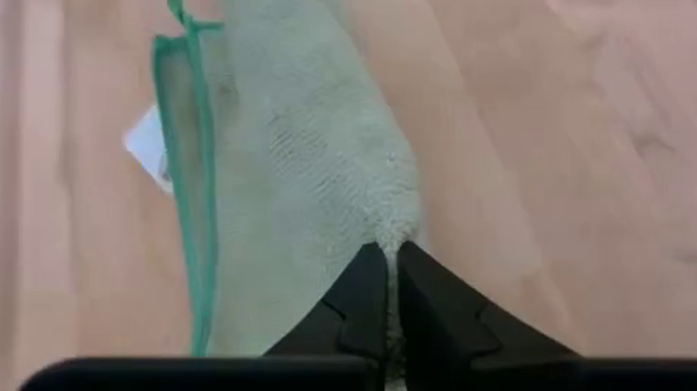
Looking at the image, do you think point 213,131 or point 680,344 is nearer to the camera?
point 680,344

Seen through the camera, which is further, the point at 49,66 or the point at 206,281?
the point at 49,66

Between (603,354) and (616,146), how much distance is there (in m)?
0.08

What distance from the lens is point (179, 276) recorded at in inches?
9.35

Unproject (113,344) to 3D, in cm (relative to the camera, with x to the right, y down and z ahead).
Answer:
(-12.3, 7.8, 24.0)

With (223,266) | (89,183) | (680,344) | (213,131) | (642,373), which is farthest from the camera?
(89,183)

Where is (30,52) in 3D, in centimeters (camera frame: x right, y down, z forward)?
(-24.0, -10.8, 33.8)

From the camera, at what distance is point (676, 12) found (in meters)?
0.19

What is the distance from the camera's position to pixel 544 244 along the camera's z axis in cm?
18.3

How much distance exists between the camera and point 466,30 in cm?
22.0

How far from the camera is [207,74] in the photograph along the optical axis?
0.26m

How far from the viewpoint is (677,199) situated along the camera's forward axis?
0.17 m

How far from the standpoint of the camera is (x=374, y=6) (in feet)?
0.79

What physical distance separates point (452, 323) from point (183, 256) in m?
0.20

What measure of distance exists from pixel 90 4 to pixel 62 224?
0.17 m

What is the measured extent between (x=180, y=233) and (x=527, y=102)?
18.3 cm

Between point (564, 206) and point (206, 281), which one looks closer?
point (564, 206)

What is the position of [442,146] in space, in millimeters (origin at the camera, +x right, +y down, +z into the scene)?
(42, -22, 209)

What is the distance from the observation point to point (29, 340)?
260 mm

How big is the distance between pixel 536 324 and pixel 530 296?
11mm

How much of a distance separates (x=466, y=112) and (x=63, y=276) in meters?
0.24

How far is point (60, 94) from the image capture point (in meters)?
0.31

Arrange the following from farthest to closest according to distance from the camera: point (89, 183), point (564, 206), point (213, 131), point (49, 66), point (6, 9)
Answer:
point (6, 9) → point (49, 66) → point (89, 183) → point (213, 131) → point (564, 206)
